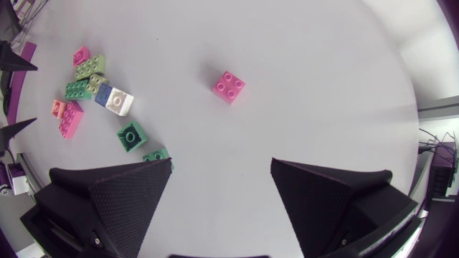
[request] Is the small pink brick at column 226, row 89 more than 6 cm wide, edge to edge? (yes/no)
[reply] no
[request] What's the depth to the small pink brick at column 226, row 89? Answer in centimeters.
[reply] 20.1
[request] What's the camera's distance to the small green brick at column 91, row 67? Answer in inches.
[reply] 7.6
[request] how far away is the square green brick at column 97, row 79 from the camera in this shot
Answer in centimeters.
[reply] 19.2
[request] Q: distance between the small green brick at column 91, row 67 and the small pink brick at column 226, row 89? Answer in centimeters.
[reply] 22.8
